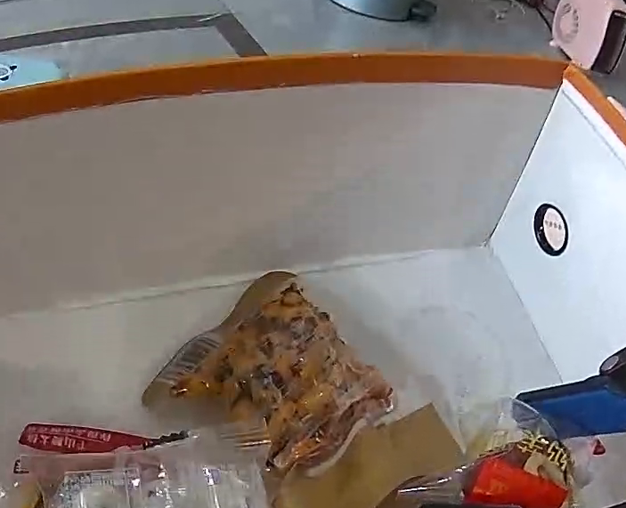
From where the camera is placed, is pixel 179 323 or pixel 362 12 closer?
pixel 179 323

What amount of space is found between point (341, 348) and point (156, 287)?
8.4 cm

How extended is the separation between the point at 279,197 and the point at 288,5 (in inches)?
52.44

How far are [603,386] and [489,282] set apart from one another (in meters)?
0.141

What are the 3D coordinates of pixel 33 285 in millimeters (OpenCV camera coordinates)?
(-112, 10, 252)

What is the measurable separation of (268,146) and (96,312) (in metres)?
0.102

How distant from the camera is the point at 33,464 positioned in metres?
0.208

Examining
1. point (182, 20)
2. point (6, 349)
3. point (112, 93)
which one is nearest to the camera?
point (112, 93)

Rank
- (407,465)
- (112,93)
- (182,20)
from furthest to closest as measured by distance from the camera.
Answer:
(182,20) > (407,465) > (112,93)

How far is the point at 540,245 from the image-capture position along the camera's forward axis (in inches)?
11.63

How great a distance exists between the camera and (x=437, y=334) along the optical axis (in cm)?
29.2

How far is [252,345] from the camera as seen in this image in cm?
24.7

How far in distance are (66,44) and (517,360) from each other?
1.164 meters

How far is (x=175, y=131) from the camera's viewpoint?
8.69 inches

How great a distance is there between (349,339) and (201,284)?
6.8 cm

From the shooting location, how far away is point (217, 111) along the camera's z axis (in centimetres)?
22.1

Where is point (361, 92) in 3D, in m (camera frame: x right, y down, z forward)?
(0.019, -0.058, 0.236)

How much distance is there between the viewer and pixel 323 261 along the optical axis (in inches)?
11.92

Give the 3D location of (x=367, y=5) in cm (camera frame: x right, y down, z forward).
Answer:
(14.7, -59.3, 150.7)

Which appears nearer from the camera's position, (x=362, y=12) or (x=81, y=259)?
(x=81, y=259)

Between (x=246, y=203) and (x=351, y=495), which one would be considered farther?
(x=246, y=203)

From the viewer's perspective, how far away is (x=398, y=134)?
25.7cm

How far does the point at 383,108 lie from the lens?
244 mm
